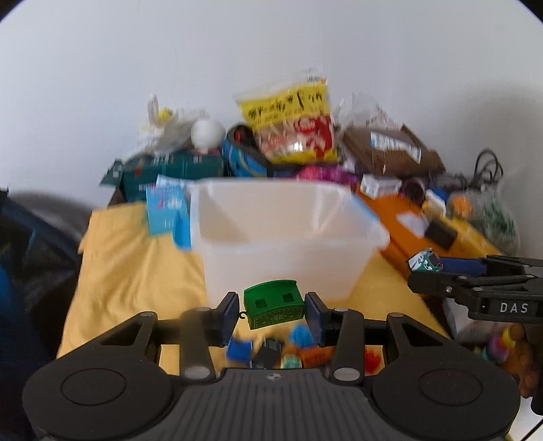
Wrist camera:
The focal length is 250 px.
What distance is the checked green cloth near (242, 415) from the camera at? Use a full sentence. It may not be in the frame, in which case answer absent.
absent
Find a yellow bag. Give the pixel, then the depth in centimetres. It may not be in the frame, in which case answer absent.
(292, 126), 63.3 centimetres
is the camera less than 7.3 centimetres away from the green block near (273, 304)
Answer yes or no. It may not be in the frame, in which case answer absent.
no
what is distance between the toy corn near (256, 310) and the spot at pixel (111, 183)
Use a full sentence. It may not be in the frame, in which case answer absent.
absent
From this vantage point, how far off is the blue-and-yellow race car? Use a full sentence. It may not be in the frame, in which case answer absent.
absent
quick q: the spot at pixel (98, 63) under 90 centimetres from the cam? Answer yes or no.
yes
